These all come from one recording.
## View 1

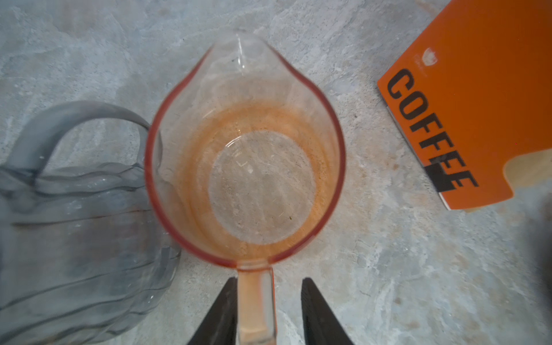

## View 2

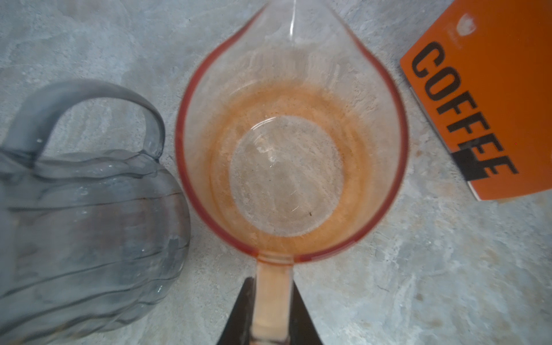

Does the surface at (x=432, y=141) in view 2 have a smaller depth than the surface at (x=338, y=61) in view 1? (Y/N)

Y

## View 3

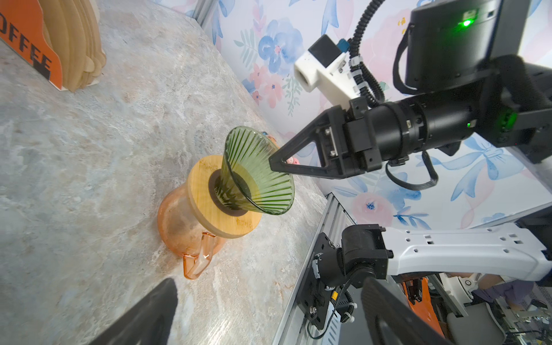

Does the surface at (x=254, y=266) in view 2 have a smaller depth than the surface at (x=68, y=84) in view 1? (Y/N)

Y

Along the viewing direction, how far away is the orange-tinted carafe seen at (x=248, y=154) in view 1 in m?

0.162

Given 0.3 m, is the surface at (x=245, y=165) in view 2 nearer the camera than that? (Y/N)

Y

